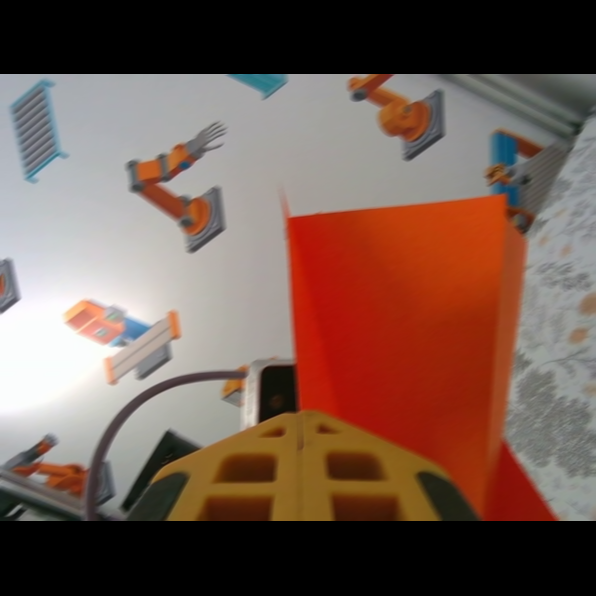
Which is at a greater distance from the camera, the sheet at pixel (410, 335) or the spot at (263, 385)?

the spot at (263, 385)

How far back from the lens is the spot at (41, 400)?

about 70.8 cm

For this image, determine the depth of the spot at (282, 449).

about 7.2 cm

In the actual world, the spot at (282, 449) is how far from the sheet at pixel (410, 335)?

about 7.2 cm

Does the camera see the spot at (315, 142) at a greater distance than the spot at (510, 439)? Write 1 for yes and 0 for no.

1

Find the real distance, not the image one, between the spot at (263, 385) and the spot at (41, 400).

about 70.8 cm

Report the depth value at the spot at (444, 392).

about 12.7 cm

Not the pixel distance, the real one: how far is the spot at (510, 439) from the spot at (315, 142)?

about 53.5 cm

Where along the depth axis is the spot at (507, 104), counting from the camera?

about 62.3 cm

